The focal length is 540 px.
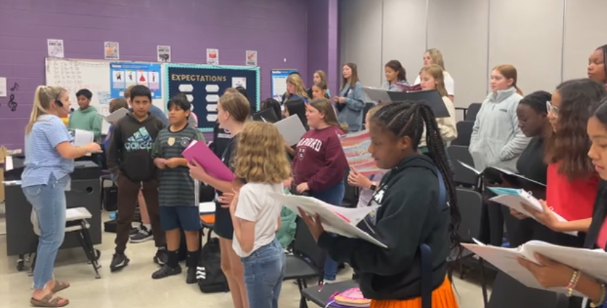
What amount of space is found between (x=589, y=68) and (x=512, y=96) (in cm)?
87

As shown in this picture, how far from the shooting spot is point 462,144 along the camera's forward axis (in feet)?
19.8

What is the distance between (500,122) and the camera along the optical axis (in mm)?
3896

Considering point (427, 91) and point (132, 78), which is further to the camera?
point (132, 78)

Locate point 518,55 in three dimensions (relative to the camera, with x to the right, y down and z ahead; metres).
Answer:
(2.58, -1.18, 6.44)

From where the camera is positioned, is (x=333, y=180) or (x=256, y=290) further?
(x=333, y=180)

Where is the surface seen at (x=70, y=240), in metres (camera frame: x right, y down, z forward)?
(-1.99, 0.74, 4.58)

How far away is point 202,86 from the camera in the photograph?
8164mm

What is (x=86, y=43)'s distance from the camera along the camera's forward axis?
729 cm

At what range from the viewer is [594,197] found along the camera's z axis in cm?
203

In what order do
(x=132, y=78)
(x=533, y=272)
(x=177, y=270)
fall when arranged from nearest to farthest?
(x=533, y=272)
(x=177, y=270)
(x=132, y=78)

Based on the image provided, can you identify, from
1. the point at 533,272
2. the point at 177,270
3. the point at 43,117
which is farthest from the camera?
the point at 177,270

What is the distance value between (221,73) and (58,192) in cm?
498

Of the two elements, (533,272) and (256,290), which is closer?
(533,272)

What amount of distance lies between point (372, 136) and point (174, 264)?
306 centimetres

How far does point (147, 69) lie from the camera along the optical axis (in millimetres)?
7703

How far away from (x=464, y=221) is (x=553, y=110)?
1573 mm

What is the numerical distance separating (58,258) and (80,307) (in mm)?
1252

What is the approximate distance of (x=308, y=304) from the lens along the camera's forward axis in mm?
3662

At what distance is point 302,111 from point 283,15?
4.05 meters

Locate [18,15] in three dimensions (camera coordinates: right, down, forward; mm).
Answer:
(-3633, -1769, 6844)

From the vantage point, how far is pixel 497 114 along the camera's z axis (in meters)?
3.92

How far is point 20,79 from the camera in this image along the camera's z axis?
22.7 ft
